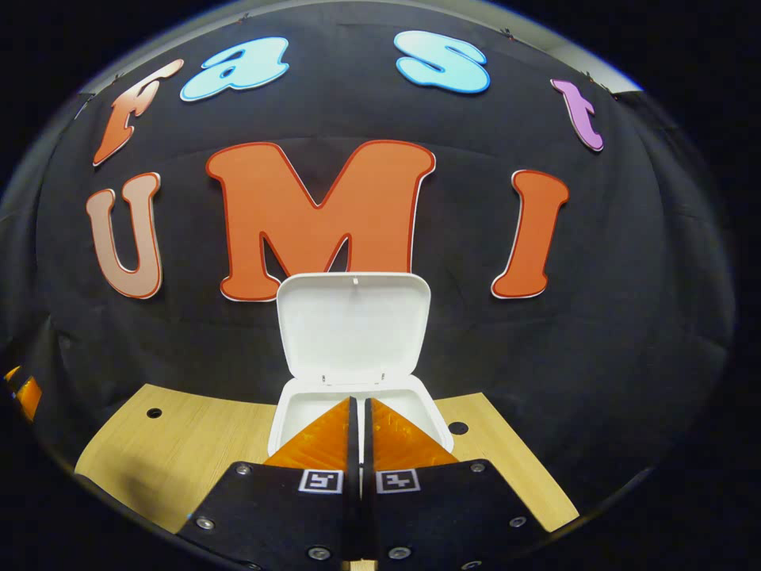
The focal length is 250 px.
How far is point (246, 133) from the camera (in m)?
0.31
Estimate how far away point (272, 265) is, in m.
0.39
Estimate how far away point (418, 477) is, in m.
0.06
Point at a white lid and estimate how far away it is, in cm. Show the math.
Pixel: (353, 314)
Edges: (280, 328), (425, 328)
Apparent span = 425 - 280 = 145 px
Actual span: about 20.5 cm
Distance = focal length * actual span / apparent span = 250 * 20.5 / 145 = 35.3 cm
